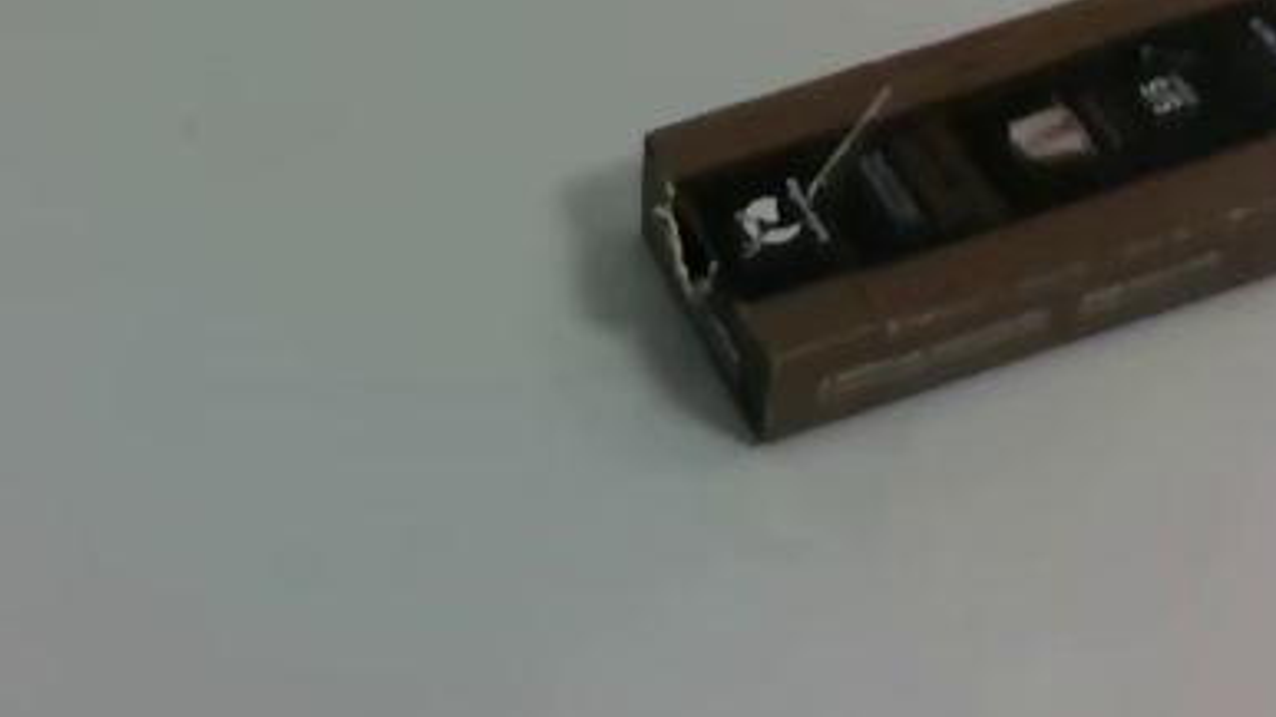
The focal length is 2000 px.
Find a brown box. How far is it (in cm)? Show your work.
Position in the image: (1029, 199)
Edge pixels: (972, 31), (1074, 339)
Span in the image = √((1074 - 972)² + (339 - 31)²) = 324 px
True span ≈ 7.1 cm
Depth = focal length · true span / span in the image = 2000 · 7.1 / 324 = 43.8 cm
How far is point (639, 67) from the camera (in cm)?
49.8
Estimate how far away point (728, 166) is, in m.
0.427
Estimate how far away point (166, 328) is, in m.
0.448
